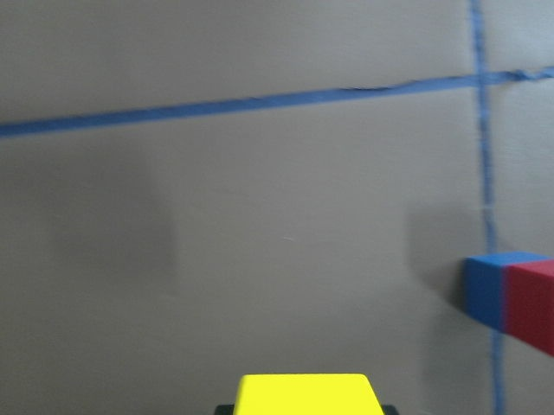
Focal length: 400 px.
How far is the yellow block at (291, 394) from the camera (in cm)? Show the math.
Real size: about 4.4 cm
Edge pixels: (237, 394), (374, 394)
Size in pixels = 374 - 237 = 137 px
Depth = focal length * real size / size in pixels = 400 * 4.4 / 137 = 12.8 cm
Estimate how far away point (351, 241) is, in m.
0.301
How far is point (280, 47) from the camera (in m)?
0.288
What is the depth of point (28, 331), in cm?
27.4
